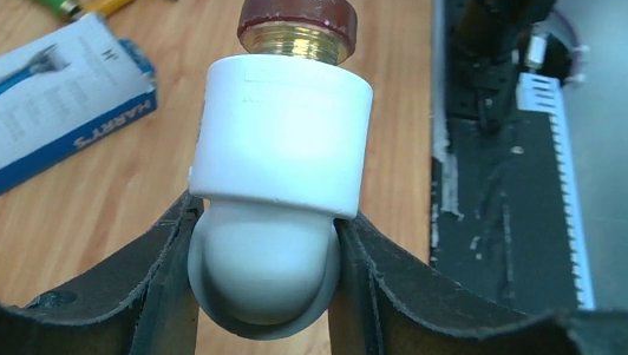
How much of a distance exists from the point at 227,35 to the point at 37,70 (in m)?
0.187

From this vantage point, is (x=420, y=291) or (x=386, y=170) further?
(x=386, y=170)

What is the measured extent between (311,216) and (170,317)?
1.28 inches

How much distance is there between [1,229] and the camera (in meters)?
0.390

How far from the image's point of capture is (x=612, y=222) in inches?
18.46

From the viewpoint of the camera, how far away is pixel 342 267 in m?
0.111

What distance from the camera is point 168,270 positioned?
0.292 feet

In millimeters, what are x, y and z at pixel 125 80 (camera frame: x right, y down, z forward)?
(-166, -85, 434)

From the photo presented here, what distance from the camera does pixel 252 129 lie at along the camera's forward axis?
95mm

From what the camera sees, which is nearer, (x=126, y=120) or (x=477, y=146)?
(x=126, y=120)

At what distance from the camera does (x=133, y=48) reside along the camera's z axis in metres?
0.474

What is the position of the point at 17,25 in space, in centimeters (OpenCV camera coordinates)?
(-30.4, -15.5, 48.7)

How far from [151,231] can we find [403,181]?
37.3 cm

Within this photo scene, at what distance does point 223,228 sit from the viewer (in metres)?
0.101

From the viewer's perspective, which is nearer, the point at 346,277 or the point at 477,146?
the point at 346,277

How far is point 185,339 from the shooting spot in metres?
0.107

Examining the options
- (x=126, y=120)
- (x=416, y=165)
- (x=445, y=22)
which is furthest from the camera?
(x=445, y=22)

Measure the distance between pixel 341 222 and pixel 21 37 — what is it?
49.4 cm

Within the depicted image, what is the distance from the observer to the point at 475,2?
492 millimetres

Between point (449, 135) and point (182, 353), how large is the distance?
0.425 meters

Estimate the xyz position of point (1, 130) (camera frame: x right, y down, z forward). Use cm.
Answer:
(-25.7, -3.8, 39.6)

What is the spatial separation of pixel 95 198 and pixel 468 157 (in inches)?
13.05

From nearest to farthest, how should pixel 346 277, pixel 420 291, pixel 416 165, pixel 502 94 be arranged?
pixel 420 291, pixel 346 277, pixel 416 165, pixel 502 94
